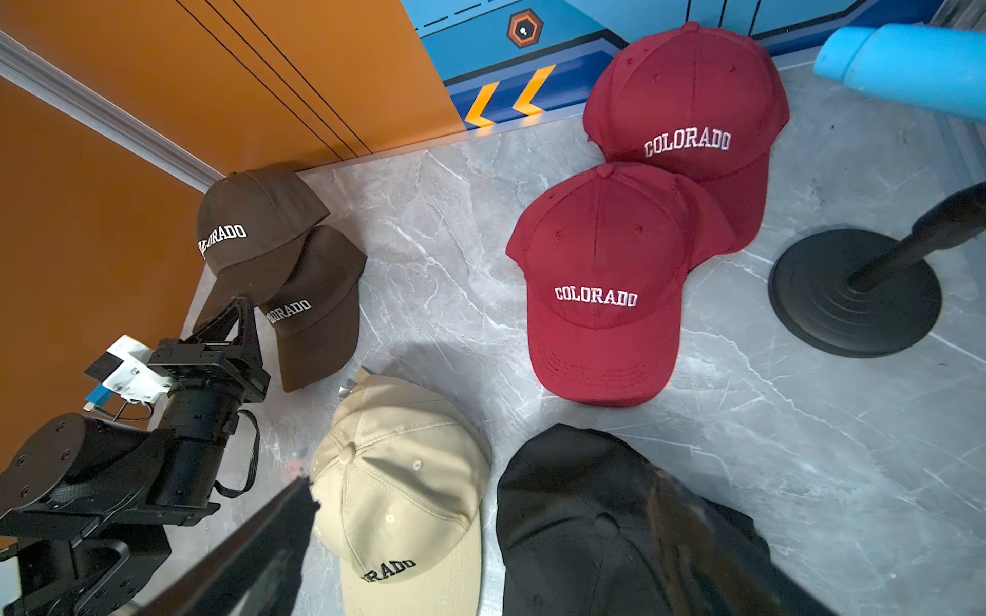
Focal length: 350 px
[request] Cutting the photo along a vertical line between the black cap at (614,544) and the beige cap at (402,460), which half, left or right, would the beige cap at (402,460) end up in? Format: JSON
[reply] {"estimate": "left"}
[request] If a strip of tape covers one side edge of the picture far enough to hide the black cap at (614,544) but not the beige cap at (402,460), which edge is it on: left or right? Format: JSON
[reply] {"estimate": "right"}
